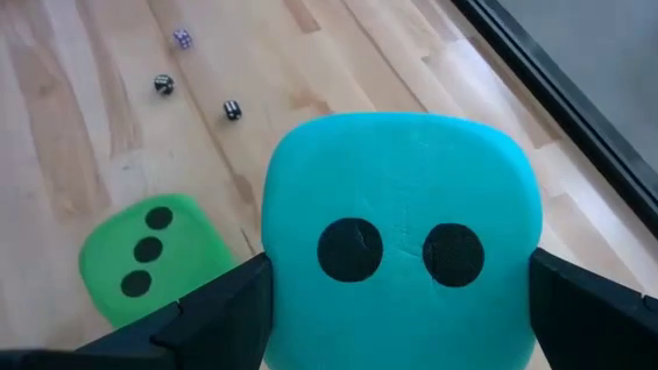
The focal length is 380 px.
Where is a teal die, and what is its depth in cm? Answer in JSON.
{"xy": [402, 211], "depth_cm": 10.1}
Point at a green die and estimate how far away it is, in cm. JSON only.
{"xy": [156, 251], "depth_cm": 23.6}
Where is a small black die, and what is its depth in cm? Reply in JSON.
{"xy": [231, 106], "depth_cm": 37.1}
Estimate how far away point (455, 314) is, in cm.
9.9
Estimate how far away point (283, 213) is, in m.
0.10
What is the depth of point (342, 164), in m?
0.10
